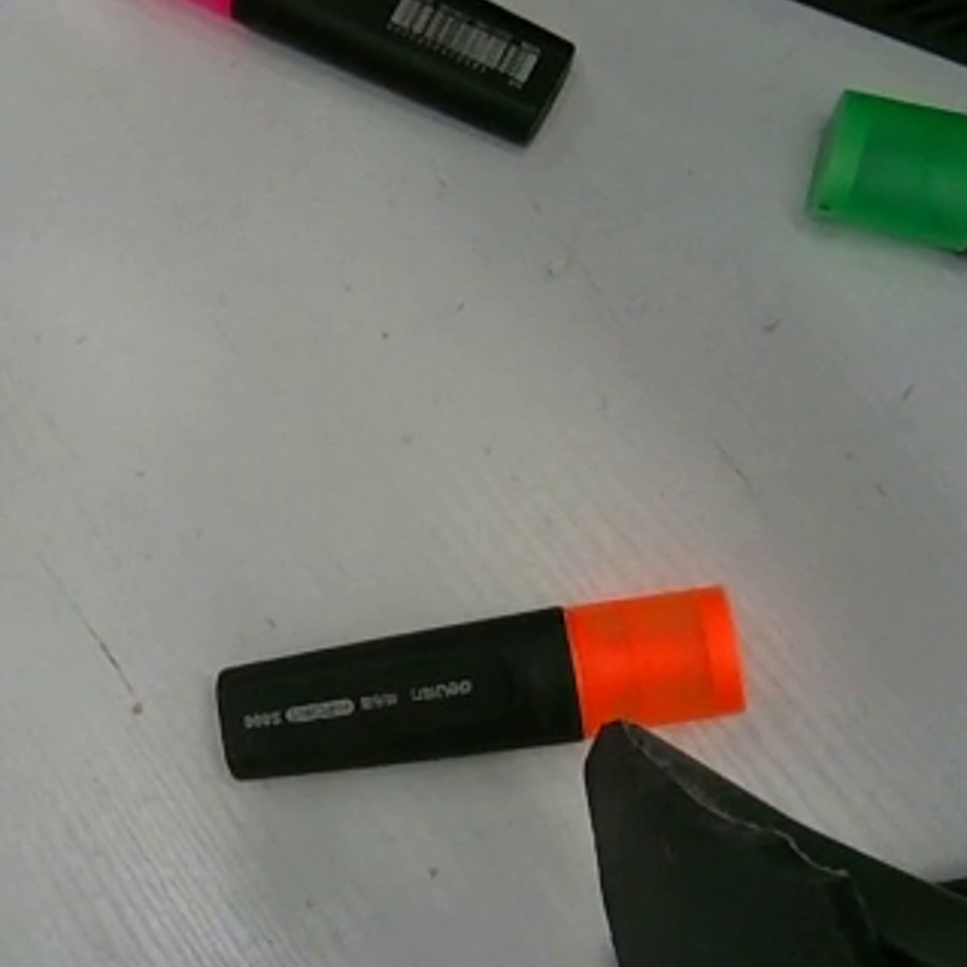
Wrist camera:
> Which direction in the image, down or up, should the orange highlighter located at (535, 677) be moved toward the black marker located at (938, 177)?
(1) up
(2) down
(1) up
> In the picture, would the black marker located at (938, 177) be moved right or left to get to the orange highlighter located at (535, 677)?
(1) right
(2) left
(2) left
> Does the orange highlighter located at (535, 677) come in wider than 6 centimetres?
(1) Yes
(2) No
(2) No
